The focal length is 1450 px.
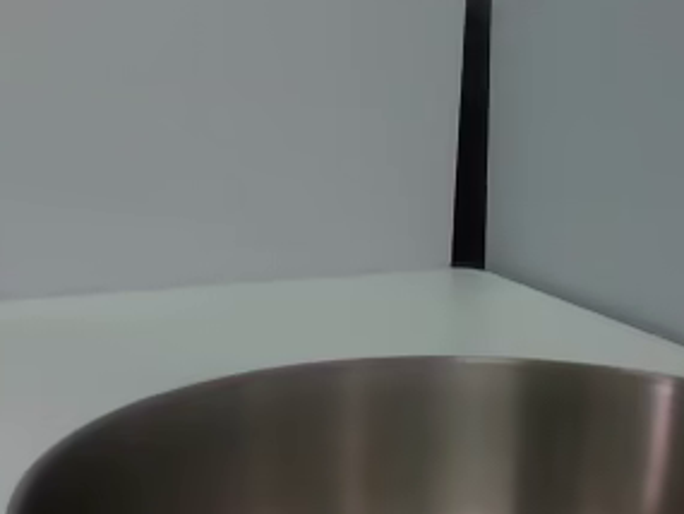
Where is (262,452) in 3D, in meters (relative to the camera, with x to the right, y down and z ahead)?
(-0.022, 0.055, 0.409)

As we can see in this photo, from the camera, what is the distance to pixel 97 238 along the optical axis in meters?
0.859

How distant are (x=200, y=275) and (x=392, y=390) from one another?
1.567ft

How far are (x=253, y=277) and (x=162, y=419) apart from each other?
0.514 m

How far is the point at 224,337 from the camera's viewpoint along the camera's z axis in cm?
78.3

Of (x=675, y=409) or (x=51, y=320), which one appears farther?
(x=51, y=320)

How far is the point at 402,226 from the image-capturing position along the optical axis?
94.1 cm

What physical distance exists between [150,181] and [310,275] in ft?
0.410

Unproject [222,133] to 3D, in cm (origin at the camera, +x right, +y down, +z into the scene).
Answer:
(-7.3, -7.5, 87.3)

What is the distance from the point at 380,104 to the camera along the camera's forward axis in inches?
35.90

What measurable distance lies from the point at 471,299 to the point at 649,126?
160 millimetres

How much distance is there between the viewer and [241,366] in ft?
2.369

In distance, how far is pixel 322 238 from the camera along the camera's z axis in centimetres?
91.9

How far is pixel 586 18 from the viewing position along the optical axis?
0.832m

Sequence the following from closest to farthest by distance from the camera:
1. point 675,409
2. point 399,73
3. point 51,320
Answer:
point 675,409, point 51,320, point 399,73

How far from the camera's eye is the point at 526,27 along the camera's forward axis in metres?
0.888

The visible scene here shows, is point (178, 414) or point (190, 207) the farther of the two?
point (190, 207)

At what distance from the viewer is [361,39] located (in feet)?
2.934

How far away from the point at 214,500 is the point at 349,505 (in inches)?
1.62

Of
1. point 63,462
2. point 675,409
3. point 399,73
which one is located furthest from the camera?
point 399,73

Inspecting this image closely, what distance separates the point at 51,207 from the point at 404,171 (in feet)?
0.750

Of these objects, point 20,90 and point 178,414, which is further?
point 20,90

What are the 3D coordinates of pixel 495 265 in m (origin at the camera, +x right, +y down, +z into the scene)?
(0.100, 0.005, 0.948)
